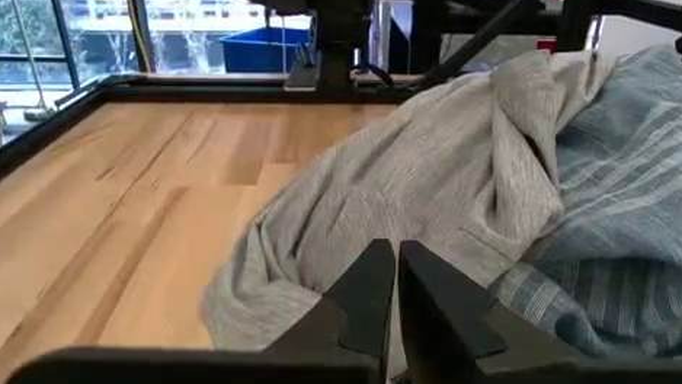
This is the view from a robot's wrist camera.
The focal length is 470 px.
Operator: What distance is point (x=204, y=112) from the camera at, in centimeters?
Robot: 75.0 centimeters
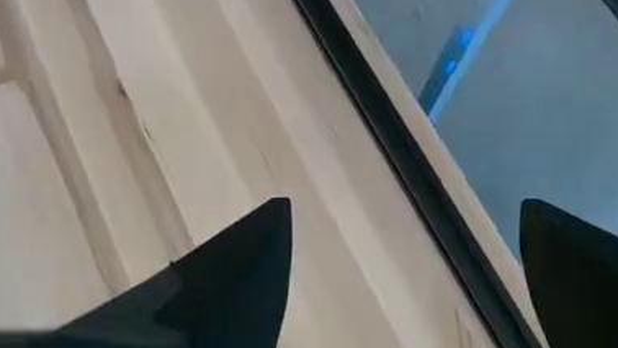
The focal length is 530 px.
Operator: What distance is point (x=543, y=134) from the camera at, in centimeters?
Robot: 130.9 centimeters
